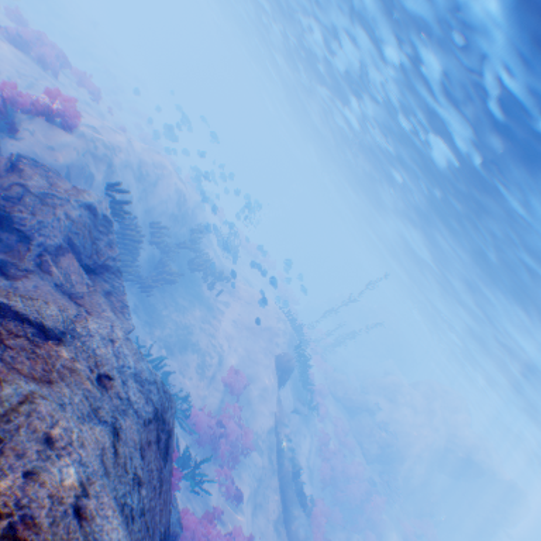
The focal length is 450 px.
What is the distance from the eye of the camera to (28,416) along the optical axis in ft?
9.81

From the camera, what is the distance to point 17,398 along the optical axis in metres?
3.05

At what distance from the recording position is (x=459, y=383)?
62124 millimetres

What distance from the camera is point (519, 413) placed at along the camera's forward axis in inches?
1441

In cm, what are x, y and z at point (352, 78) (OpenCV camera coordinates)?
(403, -954, 2435)

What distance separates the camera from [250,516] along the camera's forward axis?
14.4 metres

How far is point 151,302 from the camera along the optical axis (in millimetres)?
16801

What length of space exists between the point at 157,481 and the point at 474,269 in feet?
77.5

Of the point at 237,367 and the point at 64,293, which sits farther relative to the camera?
the point at 237,367

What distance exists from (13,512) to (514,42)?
42.9 feet

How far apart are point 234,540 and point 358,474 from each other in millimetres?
17411

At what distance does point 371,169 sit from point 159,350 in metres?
22.9

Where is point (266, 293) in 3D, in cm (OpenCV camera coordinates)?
(-39, 197, 3507)

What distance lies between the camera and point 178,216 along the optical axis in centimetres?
1997

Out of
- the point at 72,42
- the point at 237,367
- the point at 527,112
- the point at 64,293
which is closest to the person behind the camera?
the point at 64,293

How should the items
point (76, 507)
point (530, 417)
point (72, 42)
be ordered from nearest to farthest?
point (76, 507) → point (530, 417) → point (72, 42)

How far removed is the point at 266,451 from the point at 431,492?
70.4ft

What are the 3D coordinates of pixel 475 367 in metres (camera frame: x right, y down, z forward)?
(18.71, 9.13, 42.47)

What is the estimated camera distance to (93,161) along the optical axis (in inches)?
450

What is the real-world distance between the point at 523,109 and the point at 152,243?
492 inches

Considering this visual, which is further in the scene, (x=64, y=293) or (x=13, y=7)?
(x=13, y=7)

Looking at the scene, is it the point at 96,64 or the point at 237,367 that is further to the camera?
the point at 96,64

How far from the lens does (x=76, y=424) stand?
3.20 m
